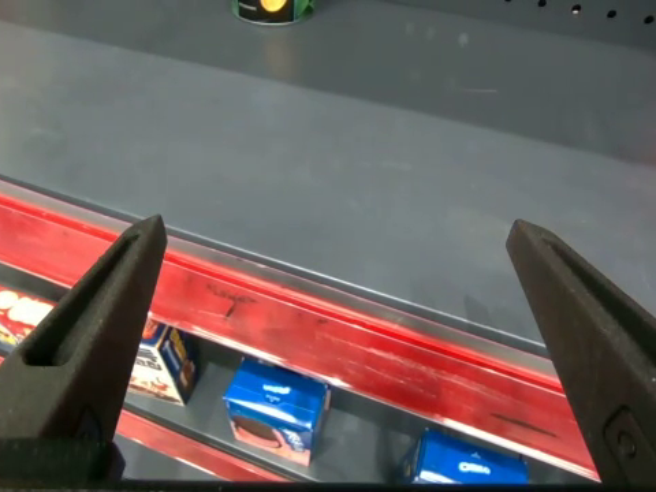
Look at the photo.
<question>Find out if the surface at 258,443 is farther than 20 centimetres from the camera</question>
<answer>Yes.</answer>
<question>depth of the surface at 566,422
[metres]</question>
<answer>Approximately 0.173 metres.</answer>
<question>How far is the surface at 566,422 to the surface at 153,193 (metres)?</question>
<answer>Approximately 0.199 metres.</answer>
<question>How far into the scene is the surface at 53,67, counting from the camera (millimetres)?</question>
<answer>Approximately 268 millimetres.</answer>
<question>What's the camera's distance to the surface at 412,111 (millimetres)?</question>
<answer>Approximately 257 millimetres.</answer>
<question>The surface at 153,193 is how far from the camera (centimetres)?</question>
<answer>Approximately 20.7 centimetres.</answer>
